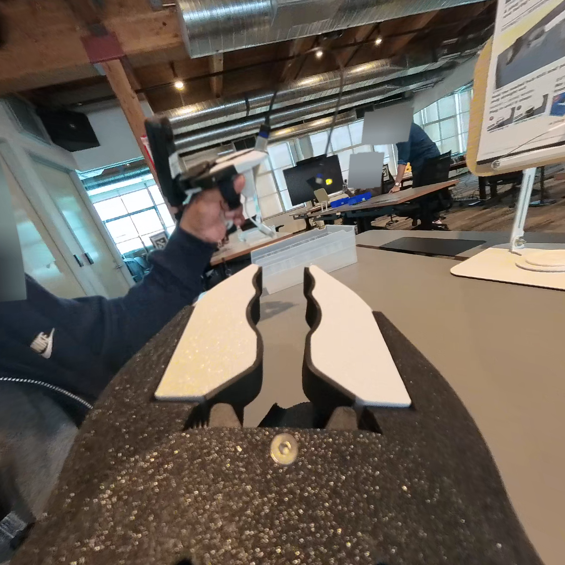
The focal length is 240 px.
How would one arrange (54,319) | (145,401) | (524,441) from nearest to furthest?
1. (145,401)
2. (524,441)
3. (54,319)

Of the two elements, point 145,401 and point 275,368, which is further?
point 275,368

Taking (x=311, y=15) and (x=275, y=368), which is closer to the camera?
(x=275, y=368)

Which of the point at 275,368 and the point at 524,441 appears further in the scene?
the point at 275,368

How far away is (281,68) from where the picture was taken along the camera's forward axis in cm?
419.5

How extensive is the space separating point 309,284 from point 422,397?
0.227ft

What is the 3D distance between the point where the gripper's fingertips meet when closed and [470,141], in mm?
552

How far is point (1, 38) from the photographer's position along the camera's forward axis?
2.22 meters

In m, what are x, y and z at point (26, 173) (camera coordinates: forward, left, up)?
(2.494, 2.695, 1.147)

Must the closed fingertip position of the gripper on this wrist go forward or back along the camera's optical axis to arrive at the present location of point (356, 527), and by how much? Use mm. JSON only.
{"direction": "back", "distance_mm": 104}

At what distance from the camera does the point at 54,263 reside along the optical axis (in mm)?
2528

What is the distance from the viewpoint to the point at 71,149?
3545mm

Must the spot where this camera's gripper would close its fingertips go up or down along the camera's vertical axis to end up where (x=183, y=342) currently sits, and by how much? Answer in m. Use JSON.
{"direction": "down", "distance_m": 0.028}

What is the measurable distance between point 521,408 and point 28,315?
0.52 metres

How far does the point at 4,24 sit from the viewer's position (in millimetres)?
2208

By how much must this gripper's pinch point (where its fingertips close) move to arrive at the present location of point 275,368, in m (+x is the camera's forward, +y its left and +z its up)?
(0.190, 0.010, -0.129)

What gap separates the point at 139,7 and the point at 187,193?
140.00 inches

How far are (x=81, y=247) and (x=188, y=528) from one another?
151.12 inches

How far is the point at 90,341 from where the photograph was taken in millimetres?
343

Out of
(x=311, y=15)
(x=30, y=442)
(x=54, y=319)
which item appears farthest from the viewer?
(x=311, y=15)

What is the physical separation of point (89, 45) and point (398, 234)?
3.56 meters

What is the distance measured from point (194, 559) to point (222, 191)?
38.5cm

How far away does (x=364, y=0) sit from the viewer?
2.39m

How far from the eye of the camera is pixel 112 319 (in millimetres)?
377

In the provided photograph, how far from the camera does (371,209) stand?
9.383ft

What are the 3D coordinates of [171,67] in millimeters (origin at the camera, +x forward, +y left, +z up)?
(3493, 1637, 3167)

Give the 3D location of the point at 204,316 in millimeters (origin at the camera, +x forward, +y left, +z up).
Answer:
(89, 29, -13)
